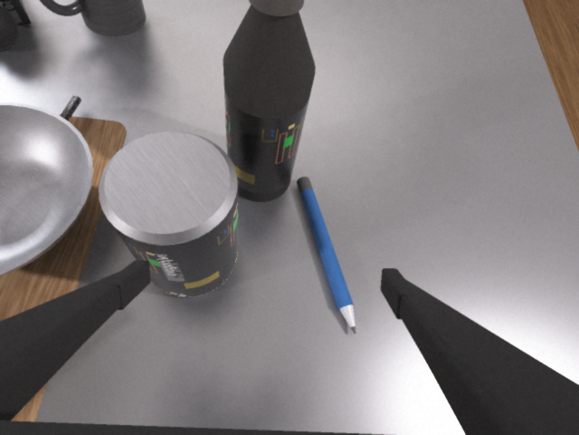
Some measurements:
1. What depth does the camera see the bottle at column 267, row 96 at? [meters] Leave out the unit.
0.21
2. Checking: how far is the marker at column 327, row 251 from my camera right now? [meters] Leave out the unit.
0.30
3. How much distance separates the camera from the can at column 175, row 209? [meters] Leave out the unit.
0.19
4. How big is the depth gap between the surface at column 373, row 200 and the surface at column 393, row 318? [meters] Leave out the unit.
0.05
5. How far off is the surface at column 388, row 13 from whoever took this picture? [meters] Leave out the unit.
0.48
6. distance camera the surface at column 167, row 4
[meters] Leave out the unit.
0.43
